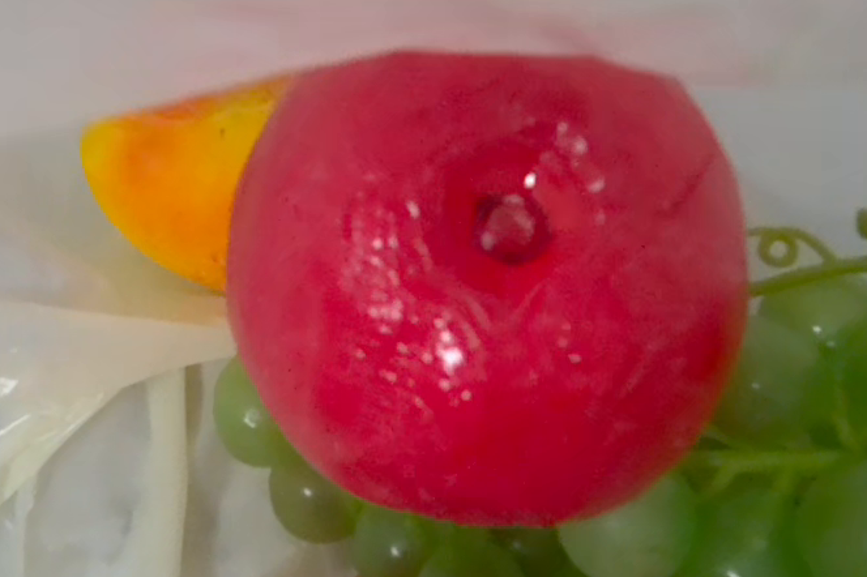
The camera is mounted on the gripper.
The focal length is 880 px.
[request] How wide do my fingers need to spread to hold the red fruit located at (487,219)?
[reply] 2 inches
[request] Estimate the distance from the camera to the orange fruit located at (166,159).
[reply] 6 inches
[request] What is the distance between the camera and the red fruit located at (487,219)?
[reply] 3 inches
